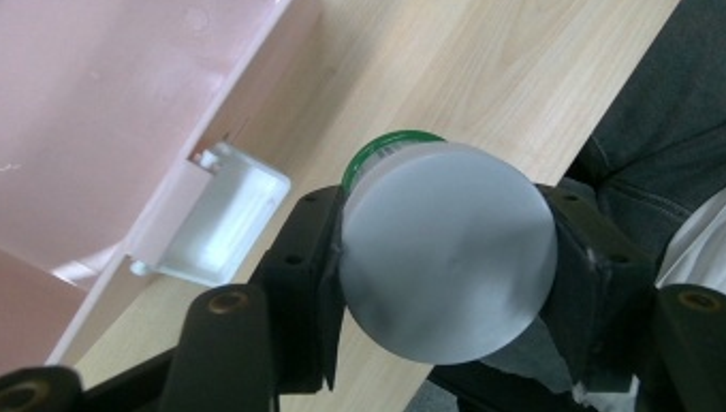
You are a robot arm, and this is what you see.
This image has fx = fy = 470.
How far is point (60, 156) from me, looking through this camera? Measure in inches. Format: JSON
Answer: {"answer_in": 9.6}
At which pixel can you see the small green-rimmed bottle, and how far away, in inches? Format: JSON
Answer: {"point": [443, 257], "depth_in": 3.4}
Could you tell me how far apart point (630, 131) and point (712, 250) really are? Measure in inches. Format: JSON
Answer: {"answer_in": 4.5}
